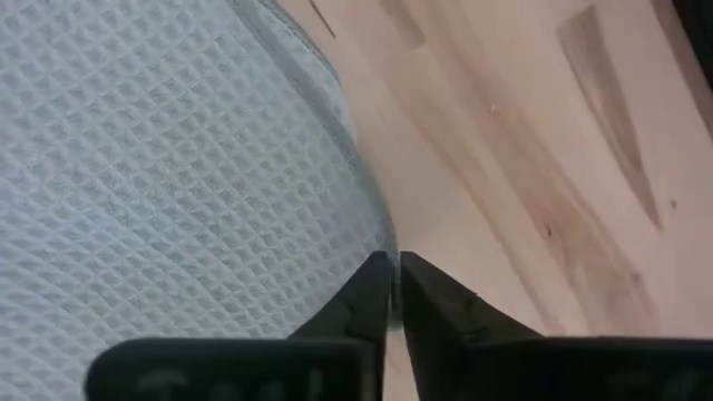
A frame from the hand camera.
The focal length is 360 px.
<question>Shift needed to aim at the cloth located at x=167, y=167, excluding any forward motion? Roughly is fine. Reply in plain English.</question>
<answer>To center the cloth located at x=167, y=167 on the tool axis, the gripper moves 8 cm left and 2 cm up.</answer>
